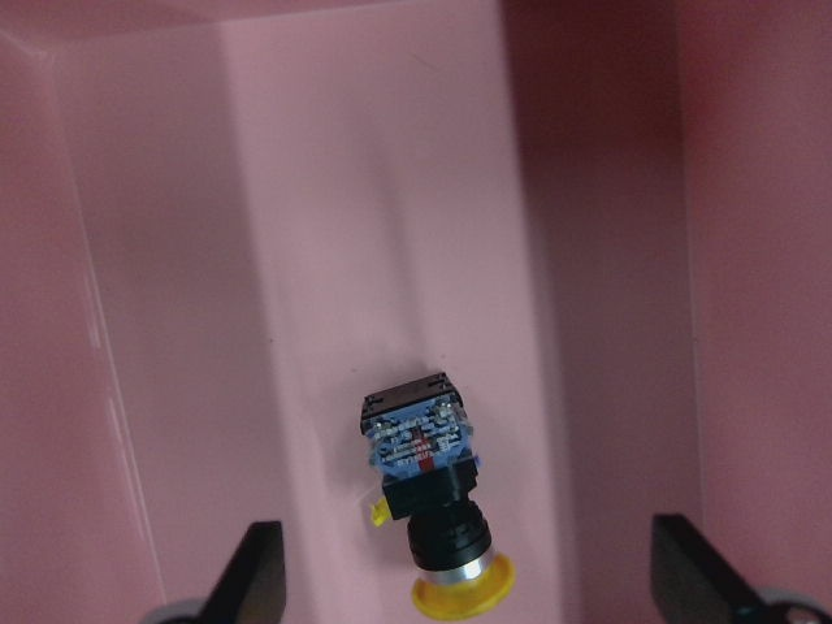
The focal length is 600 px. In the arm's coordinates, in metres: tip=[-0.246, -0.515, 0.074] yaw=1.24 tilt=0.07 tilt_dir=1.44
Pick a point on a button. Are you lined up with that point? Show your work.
Button: pixel (429, 501)
Where the gripper would land: (446, 473)
Offset right in the picture ≈ -0.006 m
Offset up in the picture ≈ -0.010 m
Picture right, in the arm's axes = (cos(yaw), sin(yaw)) = (cos(1.24), sin(1.24)) = (0.325, 0.946)
Picture up, in the arm's axes = (-sin(yaw), cos(yaw)) = (-0.946, 0.325)
Move = offset right × picture right + offset up × picture up = -0.006 × (0.325, 0.946) + (-0.010) × (-0.946, 0.325) = (0.008, -0.009) m
New position = tip + move = (-0.246, -0.515) + (0.008, -0.009) = (-0.238, -0.524) m
Distance to move = √(0.008² + (-0.009)²) = 0.012 m
Lined up (within 0.02 m)? 0.012 < 0.02, so yes
